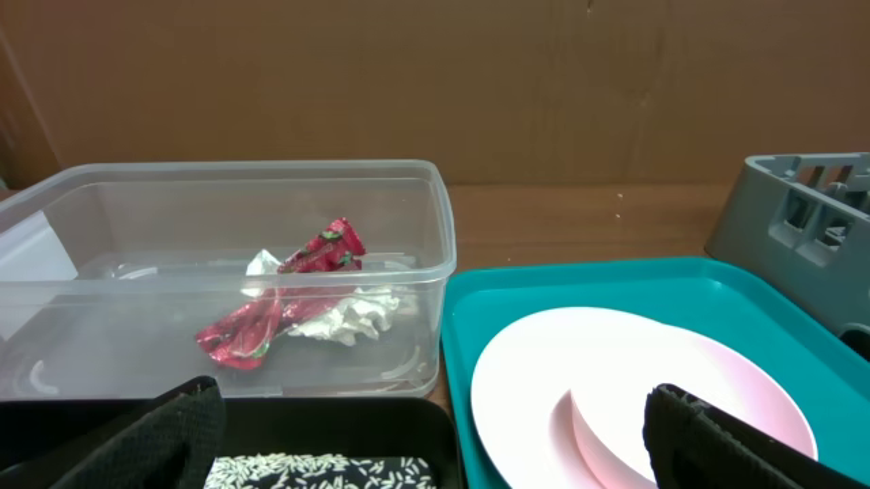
Is the grey dish rack seen at column 793, row 230 less than 8 in away from the gripper tips or not? Reply YES or NO.
NO
what's the forward distance to the red wrapper seen at column 234, row 340 from the fingertips along the gripper's pointing direction
~5.7 in
The gripper must shift which way to line up with the red wrapper seen at column 234, row 340, left or right?
left
